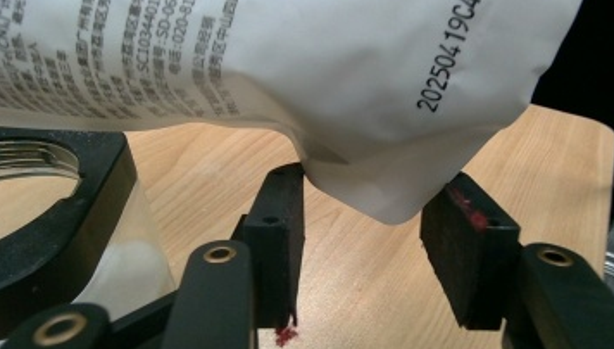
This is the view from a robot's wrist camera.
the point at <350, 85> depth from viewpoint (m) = 0.064
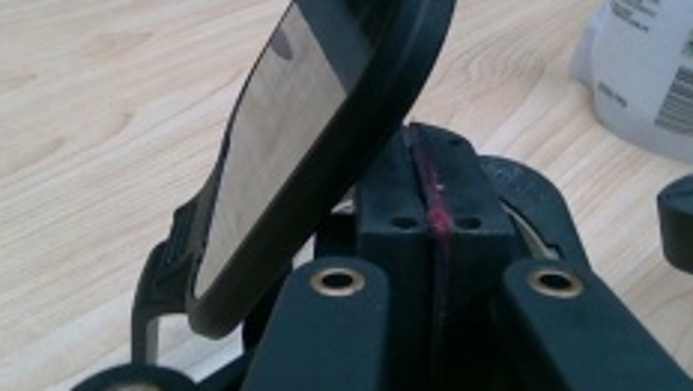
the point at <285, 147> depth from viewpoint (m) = 0.089
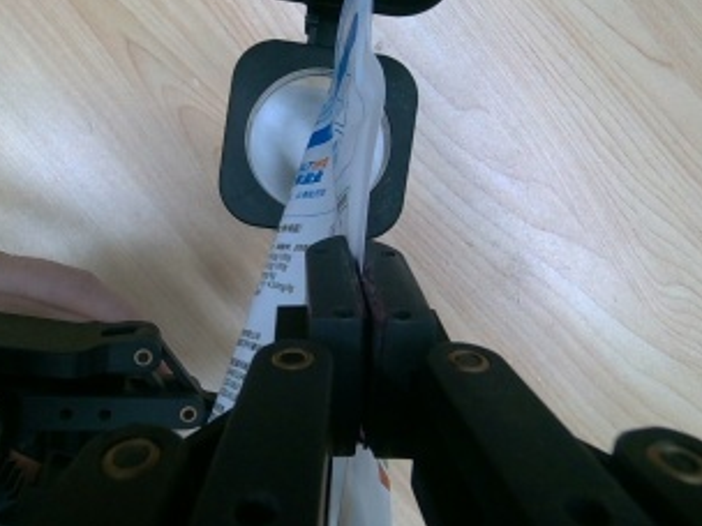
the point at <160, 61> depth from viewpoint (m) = 0.263
